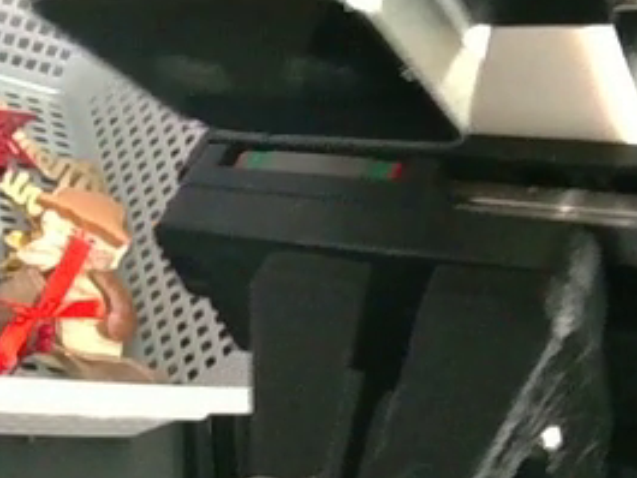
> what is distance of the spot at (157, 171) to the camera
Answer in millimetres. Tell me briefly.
Relative to the camera, the spot at (157, 171) sits at a depth of 599mm.
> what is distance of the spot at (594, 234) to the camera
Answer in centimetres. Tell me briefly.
In this image, the depth of the spot at (594, 234) is roughly 13.5cm.
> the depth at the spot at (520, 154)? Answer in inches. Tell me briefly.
Measured from the camera, the spot at (520, 154) is 5.5in away.
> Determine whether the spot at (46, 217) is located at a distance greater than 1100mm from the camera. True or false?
False
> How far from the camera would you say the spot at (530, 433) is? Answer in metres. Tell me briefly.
From the viewpoint of this photo, the spot at (530, 433) is 0.123m away.
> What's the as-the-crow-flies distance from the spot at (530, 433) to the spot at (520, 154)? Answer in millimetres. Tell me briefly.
Measured in 3D, the distance from the spot at (530, 433) to the spot at (520, 154) is 40mm.
